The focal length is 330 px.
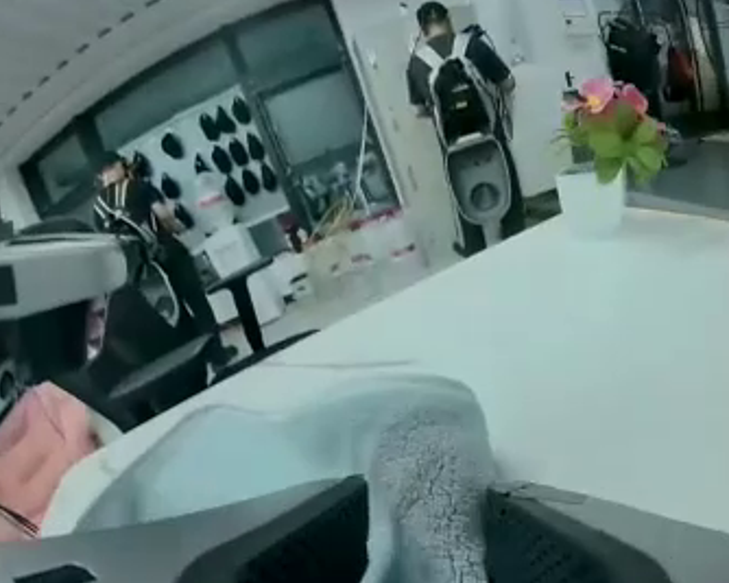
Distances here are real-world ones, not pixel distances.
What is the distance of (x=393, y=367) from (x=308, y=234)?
2.922 m

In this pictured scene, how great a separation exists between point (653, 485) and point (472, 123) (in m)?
1.894

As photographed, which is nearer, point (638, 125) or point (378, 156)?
point (638, 125)

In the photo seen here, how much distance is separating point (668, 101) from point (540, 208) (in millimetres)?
2387

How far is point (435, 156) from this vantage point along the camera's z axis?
7.568 feet

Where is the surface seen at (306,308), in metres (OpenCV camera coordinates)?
(-0.478, 0.141, 2.742)

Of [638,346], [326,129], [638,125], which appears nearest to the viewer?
[638,346]

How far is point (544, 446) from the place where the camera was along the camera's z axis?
122mm

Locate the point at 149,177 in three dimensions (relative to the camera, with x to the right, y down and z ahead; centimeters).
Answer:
(-205.6, -108.3, 291.3)

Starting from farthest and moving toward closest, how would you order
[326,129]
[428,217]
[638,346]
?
1. [326,129]
2. [428,217]
3. [638,346]

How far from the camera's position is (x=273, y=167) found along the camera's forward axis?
9.698 feet

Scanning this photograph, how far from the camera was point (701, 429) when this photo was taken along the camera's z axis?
8.7 centimetres

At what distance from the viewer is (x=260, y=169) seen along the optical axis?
296.4cm

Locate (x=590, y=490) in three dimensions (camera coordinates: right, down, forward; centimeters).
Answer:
(8.5, 7.7, 9.5)

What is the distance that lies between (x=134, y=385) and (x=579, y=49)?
3.827 meters

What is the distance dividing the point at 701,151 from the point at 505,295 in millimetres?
3787

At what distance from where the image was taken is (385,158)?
2.886 meters

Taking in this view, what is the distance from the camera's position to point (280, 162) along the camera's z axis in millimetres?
2943

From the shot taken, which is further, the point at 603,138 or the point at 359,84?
the point at 359,84

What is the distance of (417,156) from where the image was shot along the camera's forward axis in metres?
2.311

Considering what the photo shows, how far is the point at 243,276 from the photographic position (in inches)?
41.50

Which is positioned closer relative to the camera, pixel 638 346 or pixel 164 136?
pixel 638 346

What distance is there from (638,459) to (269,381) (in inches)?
10.38
